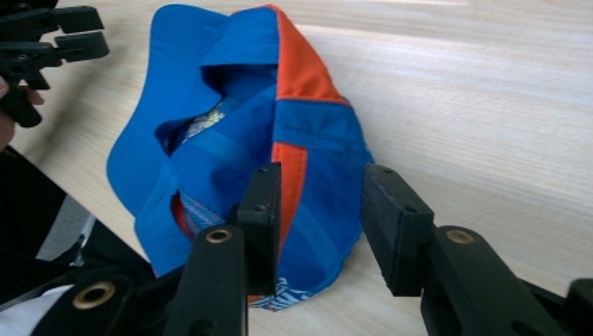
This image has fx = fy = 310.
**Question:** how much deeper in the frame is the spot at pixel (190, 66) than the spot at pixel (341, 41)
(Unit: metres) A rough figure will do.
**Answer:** 0.05 m.

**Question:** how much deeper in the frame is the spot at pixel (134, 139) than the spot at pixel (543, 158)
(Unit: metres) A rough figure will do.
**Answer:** 0.14 m.

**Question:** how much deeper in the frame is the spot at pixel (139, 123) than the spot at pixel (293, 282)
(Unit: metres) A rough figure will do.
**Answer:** 0.13 m.

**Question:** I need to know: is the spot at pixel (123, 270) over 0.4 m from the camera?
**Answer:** No.

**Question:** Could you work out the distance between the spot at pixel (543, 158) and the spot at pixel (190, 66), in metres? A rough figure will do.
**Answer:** 0.25 m.

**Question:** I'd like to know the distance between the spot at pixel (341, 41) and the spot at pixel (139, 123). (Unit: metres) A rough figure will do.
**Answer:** 0.20 m.

